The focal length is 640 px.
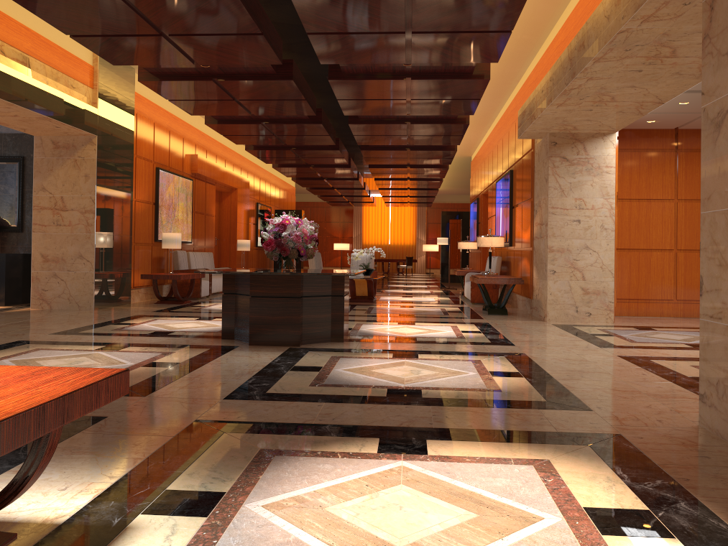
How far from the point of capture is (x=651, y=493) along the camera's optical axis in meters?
2.56

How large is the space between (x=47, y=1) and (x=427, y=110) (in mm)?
5913

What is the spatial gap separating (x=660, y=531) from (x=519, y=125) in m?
8.03

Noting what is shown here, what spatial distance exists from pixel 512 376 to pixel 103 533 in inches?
138

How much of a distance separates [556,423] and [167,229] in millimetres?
10764

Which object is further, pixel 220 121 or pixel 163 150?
pixel 163 150

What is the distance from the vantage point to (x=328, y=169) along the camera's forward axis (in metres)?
17.6

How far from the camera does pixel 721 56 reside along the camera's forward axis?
3334mm

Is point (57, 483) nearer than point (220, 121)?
Yes

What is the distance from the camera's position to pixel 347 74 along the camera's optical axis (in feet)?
27.8

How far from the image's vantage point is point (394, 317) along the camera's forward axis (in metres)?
9.60

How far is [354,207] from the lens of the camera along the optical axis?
33.8 metres

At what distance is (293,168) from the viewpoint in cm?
1742

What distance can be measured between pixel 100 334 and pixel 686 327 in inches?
297

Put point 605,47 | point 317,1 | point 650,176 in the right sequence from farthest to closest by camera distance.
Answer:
1. point 650,176
2. point 317,1
3. point 605,47

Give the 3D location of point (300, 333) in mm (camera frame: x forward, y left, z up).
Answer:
(6389, 639, -605)

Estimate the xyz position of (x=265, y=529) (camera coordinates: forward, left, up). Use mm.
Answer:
(2180, 332, -861)

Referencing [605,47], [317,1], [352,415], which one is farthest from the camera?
[317,1]

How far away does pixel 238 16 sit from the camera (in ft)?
20.5

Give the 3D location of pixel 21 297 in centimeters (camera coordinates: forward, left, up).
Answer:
(1081, 581, -42)

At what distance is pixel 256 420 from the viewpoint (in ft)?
11.7

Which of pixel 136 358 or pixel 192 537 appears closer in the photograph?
pixel 192 537

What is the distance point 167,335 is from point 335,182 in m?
14.2
